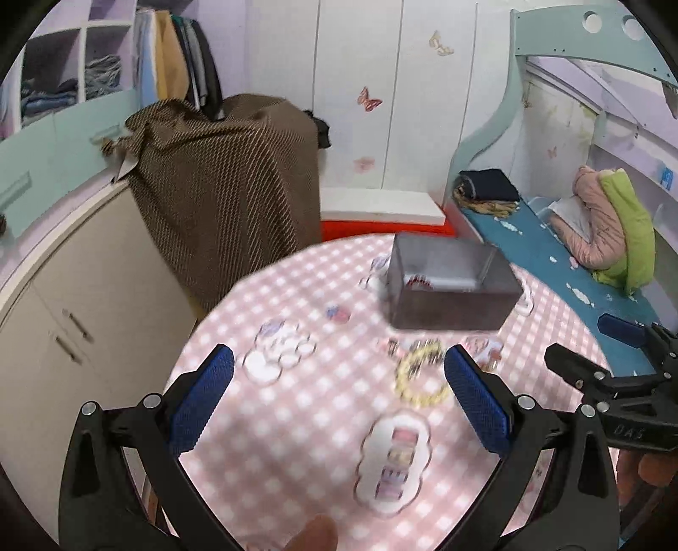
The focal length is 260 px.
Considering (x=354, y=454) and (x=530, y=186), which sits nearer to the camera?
(x=354, y=454)

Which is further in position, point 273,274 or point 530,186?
point 530,186

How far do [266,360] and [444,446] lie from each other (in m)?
0.188

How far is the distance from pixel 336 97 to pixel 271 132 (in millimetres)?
733

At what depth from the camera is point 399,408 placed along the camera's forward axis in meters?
0.208

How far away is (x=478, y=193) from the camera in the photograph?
1090 mm

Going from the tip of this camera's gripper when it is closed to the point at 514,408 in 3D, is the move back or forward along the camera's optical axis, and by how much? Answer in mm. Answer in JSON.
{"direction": "back", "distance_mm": 70}

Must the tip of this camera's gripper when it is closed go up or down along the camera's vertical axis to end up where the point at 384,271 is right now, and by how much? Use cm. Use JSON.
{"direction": "up", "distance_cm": 3.6}

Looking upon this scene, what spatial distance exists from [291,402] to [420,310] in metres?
0.153

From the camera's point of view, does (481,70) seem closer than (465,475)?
No

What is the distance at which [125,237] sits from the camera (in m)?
0.565

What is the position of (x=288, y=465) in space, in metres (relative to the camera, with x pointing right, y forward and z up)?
(-0.041, 0.165, -0.156)

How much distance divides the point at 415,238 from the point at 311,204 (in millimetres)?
715

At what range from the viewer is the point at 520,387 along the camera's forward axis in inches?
8.34

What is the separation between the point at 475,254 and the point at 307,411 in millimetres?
275

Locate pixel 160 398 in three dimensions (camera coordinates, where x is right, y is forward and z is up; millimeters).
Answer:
(-58, 62, -41)

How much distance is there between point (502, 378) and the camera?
22.4 cm

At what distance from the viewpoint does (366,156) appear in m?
1.275

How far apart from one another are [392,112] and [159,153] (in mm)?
1071

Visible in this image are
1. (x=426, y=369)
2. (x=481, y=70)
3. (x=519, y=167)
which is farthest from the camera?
(x=519, y=167)

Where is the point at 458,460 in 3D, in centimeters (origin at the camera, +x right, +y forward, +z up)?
(10.3, 16.3, -16.2)

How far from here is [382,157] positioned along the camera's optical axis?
1278mm

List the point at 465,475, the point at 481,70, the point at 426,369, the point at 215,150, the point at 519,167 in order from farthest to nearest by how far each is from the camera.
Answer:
the point at 519,167, the point at 481,70, the point at 215,150, the point at 426,369, the point at 465,475

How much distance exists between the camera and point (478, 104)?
1031mm

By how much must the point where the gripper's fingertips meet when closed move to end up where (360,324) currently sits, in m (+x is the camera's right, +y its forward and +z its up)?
(0.023, 0.154, -0.022)

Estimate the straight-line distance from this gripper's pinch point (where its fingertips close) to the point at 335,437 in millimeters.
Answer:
117

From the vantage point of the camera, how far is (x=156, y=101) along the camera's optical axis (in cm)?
57.0
